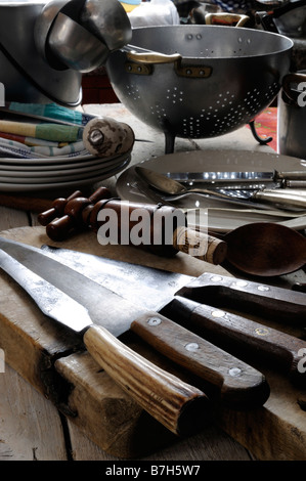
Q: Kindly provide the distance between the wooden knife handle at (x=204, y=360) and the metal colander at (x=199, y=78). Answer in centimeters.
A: 45.0 cm
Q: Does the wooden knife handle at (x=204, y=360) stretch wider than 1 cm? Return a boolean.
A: true
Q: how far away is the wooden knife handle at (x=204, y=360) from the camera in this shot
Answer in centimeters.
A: 72.4 cm
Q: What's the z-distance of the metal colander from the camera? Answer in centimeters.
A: 107.0 cm
